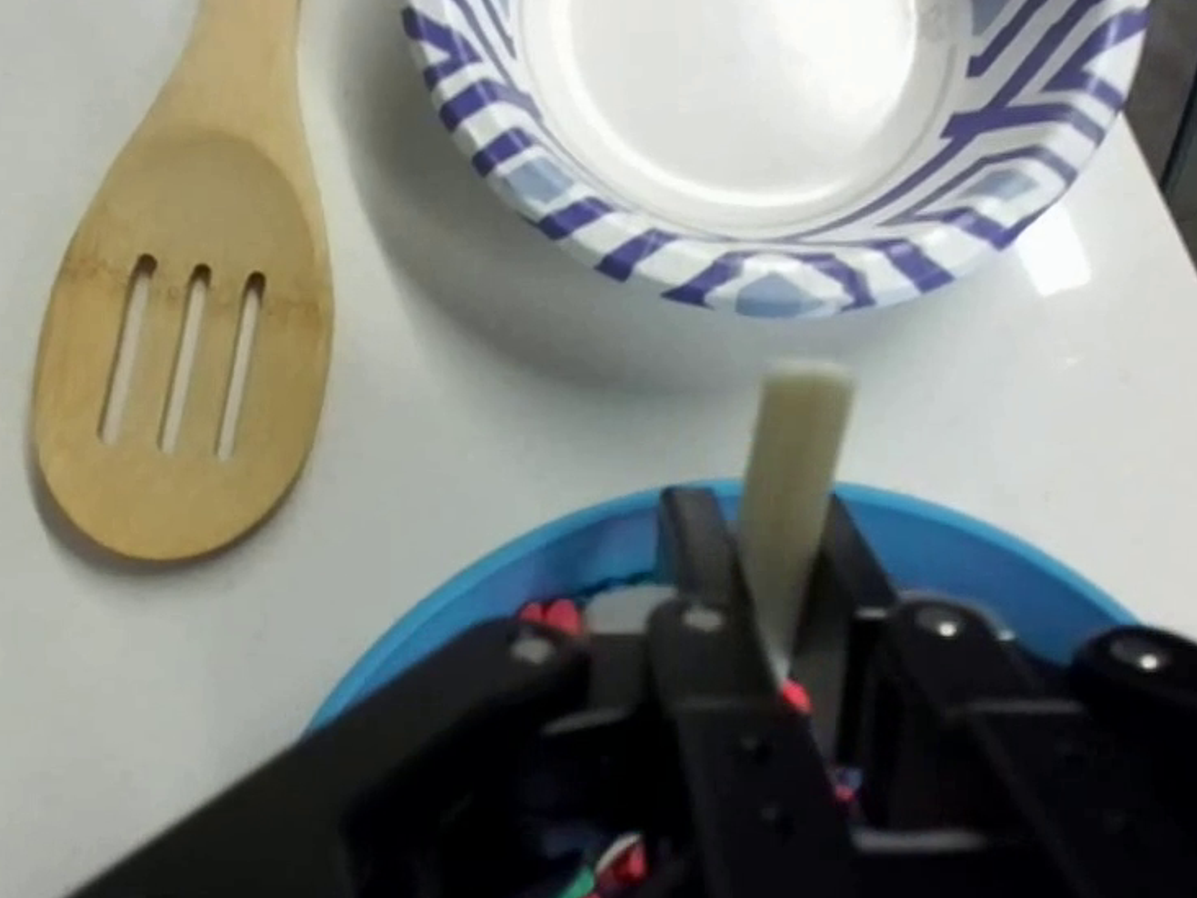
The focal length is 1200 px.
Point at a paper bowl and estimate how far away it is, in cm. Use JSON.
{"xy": [779, 67], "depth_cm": 26.8}
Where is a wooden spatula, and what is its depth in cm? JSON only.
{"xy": [190, 280], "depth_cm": 25.9}
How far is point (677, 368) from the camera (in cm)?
26.2
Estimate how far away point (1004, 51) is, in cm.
25.8
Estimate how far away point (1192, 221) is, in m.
1.171
